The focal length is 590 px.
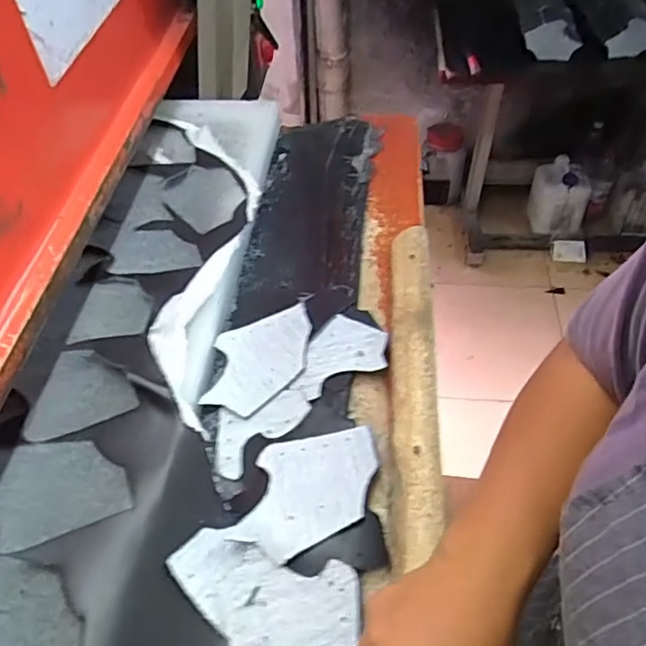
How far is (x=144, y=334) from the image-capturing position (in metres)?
0.603

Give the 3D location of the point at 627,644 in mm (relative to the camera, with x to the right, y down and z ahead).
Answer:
(120, 127, 229)

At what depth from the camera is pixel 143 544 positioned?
18.03 inches

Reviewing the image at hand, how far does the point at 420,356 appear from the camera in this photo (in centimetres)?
54.7

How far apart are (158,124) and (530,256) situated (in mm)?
1513

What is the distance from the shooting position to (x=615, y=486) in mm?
253

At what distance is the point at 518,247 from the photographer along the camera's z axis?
2.087 meters

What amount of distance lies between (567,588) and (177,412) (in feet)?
1.177

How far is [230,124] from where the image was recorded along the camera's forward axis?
862 mm

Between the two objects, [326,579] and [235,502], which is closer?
[326,579]

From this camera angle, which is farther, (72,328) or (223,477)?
(72,328)

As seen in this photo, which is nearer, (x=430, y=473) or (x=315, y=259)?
(x=430, y=473)

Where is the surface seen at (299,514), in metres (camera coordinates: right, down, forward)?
(-0.019, 0.156, 0.481)

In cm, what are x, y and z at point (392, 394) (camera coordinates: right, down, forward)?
(6.4, 6.6, 54.5)

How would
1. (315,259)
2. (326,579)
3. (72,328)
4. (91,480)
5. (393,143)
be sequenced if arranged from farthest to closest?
(393,143) > (315,259) > (72,328) > (91,480) > (326,579)

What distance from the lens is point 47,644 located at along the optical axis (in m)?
0.414

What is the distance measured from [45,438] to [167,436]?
0.113 meters

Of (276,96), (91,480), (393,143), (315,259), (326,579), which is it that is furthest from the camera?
(276,96)

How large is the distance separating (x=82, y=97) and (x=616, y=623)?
0.730 m

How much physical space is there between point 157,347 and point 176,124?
0.431m

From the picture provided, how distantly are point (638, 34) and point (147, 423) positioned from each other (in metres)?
1.482

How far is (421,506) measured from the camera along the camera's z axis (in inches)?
17.83

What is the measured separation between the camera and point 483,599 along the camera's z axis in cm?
33.2
